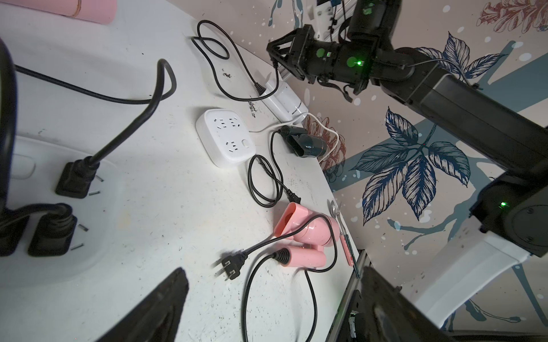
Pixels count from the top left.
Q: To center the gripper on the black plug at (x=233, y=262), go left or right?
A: Left
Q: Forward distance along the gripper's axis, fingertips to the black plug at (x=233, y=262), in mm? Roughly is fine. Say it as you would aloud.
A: One hundred fourteen millimetres
